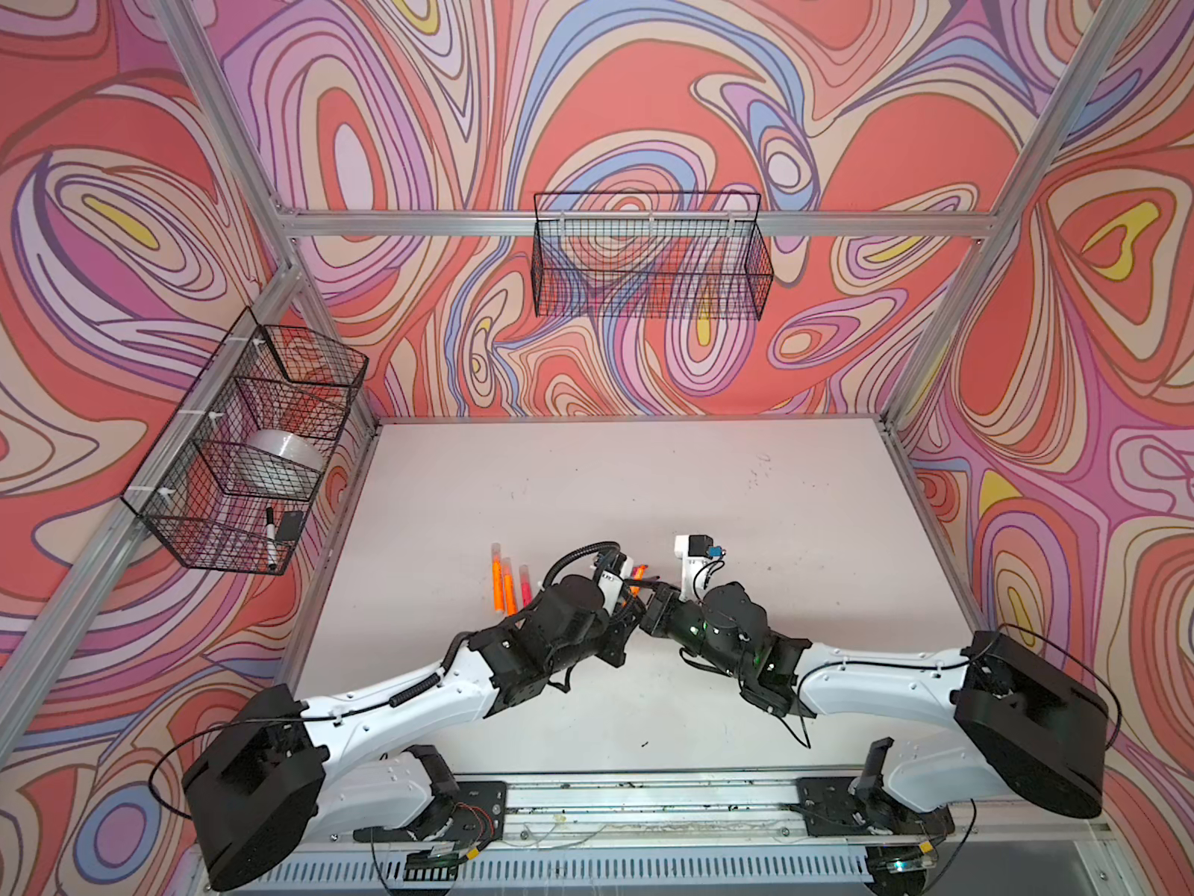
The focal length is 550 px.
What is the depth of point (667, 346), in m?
1.156
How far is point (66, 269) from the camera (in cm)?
56.6
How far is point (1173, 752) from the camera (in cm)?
65.2
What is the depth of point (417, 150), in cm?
85.8
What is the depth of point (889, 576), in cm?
100.0
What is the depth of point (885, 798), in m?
0.643
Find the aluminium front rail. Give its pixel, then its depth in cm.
(695, 808), 75.9 cm
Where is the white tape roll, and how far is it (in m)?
(286, 451), 0.745 m
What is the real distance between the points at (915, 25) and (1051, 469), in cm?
66.4
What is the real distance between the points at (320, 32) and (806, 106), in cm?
69.8
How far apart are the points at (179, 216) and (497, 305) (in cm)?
48.8
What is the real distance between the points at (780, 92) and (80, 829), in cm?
126.5
